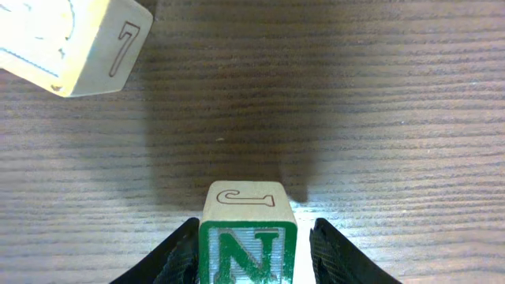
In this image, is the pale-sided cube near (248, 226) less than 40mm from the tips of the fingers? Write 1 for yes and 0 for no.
1
